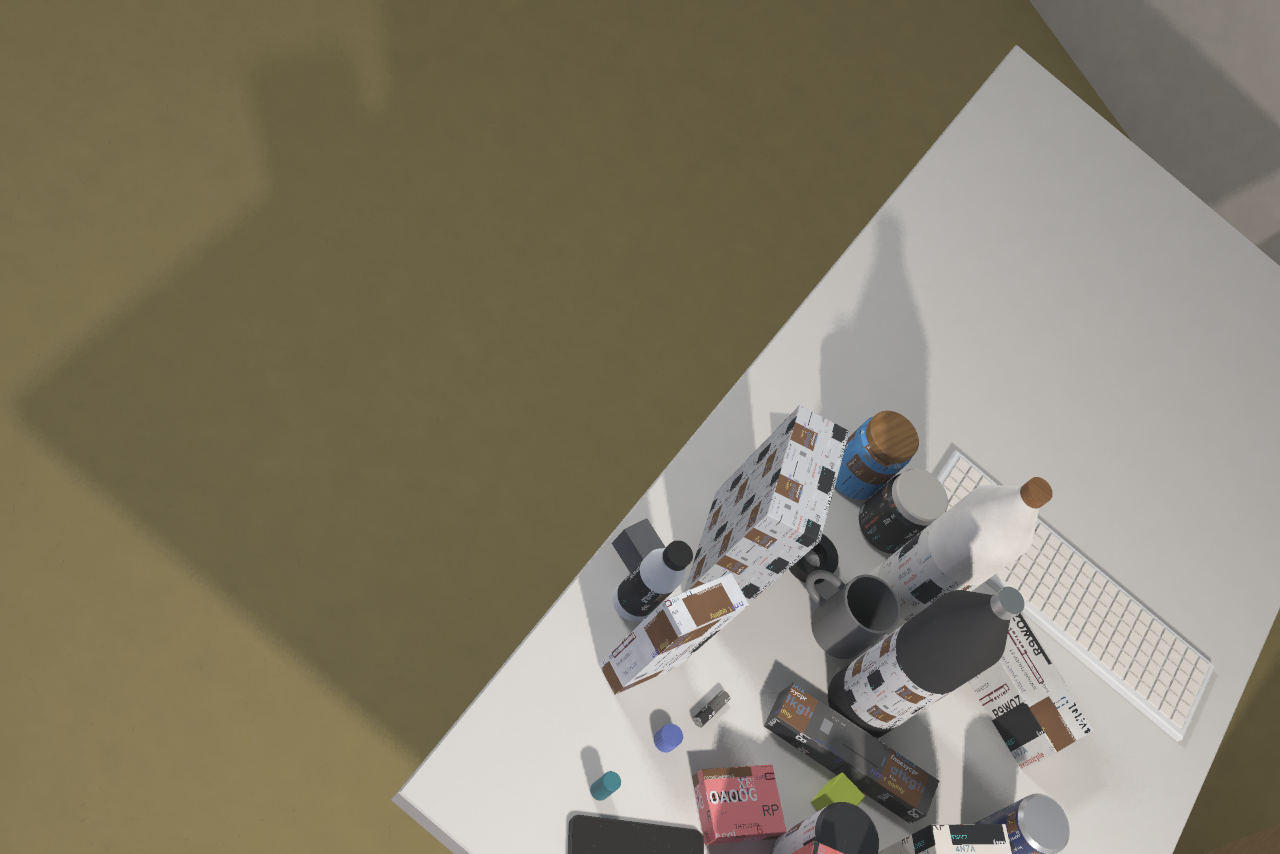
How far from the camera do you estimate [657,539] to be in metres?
1.888

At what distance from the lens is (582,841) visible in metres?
1.716

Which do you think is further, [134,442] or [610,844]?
[134,442]

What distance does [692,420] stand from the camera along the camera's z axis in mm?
3182

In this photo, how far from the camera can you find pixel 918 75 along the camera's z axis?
3.912 meters

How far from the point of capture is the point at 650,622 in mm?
1716

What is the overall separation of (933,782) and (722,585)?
37.8 cm

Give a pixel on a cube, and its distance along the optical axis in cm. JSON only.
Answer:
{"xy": [837, 793], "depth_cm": 182.7}

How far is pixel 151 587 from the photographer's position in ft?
8.591

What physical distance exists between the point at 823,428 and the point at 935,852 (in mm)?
457

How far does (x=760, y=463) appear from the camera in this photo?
1.863 m

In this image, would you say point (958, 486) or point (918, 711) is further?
point (958, 486)

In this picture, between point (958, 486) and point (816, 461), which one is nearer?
point (816, 461)

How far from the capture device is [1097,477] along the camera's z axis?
7.396ft

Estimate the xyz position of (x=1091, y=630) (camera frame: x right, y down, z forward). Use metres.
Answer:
(0.565, 0.255, 2.101)

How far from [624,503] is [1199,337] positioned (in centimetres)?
105.6

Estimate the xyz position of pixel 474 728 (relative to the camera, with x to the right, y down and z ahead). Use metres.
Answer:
(-0.171, 0.312, 1.738)

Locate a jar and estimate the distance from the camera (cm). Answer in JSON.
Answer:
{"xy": [876, 454], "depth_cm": 199.5}

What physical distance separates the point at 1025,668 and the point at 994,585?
15.1 cm
